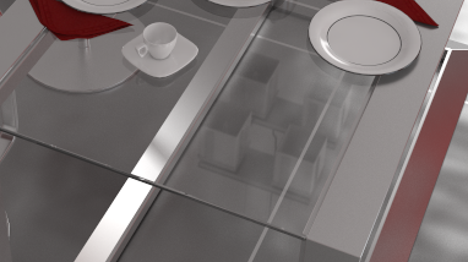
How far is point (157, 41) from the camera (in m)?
1.962
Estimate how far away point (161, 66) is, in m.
1.999
